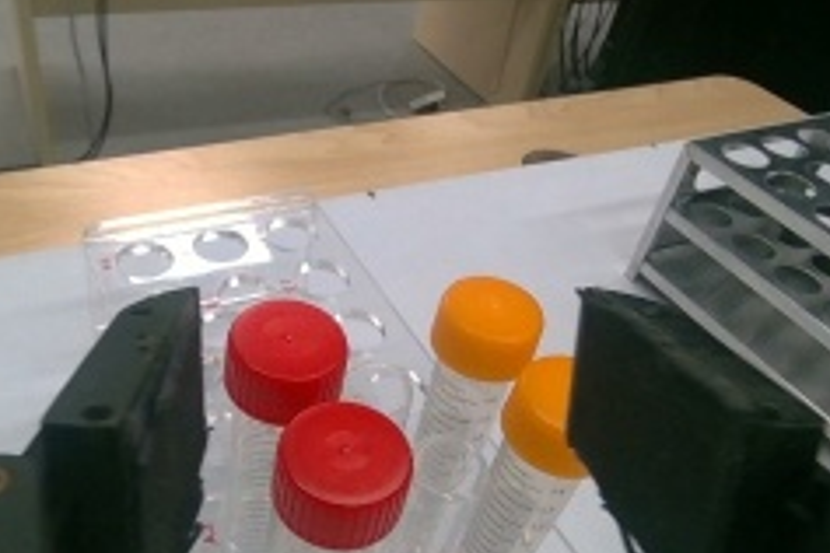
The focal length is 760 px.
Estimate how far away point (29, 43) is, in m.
1.435
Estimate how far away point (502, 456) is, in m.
0.144
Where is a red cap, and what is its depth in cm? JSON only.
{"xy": [344, 467], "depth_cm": 11.2}
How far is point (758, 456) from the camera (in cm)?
6.7
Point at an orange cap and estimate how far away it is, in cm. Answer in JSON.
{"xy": [488, 316], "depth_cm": 14.8}
